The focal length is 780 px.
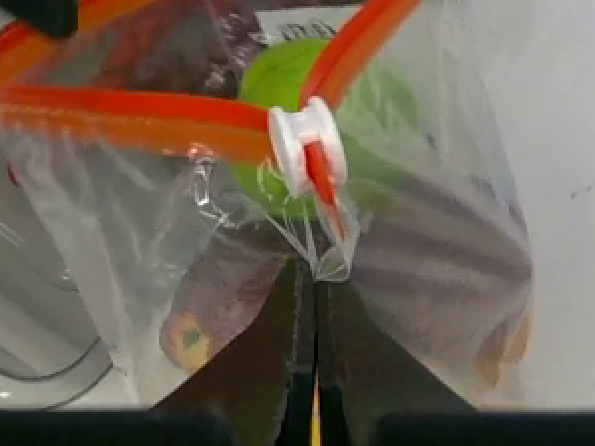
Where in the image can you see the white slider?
[311, 148]

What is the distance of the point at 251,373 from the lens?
3.60 inches

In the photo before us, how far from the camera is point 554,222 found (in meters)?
0.429

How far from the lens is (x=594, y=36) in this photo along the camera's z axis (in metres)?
0.475

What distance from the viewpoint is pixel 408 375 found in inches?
3.56

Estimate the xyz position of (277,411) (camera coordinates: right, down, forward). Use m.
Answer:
(-0.002, 0.019, 0.080)

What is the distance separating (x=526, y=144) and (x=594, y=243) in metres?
0.069

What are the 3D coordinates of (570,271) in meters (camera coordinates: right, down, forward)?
(0.147, 0.026, 0.418)

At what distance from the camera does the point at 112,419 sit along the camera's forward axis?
0.117ft

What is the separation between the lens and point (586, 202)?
0.433 metres

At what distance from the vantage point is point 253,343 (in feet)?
0.334

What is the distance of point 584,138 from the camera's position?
44.8 centimetres
